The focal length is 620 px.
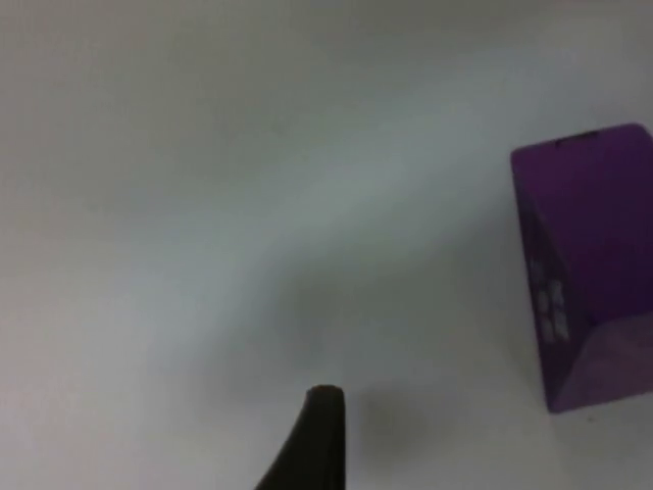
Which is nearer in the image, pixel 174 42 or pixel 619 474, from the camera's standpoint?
pixel 174 42

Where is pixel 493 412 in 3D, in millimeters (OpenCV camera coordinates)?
(39, 35, 146)

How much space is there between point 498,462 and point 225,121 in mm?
100

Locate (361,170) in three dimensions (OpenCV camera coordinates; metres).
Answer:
(0.008, -0.020, 0.135)

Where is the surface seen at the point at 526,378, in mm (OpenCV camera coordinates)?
(47, 27, 145)

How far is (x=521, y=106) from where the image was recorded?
0.136 metres

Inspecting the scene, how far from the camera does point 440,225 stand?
0.453ft

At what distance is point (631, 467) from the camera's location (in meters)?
0.151

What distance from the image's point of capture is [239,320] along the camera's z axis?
13.7 centimetres

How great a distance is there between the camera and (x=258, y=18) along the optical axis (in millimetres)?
128

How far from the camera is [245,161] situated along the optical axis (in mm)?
132

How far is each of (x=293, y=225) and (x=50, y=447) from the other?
72mm

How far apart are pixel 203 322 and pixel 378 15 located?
0.245ft

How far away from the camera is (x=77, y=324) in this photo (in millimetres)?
134

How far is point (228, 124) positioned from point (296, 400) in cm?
6.3

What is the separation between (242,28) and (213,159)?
27mm

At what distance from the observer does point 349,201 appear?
0.135 m

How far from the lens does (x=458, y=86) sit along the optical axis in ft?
0.439
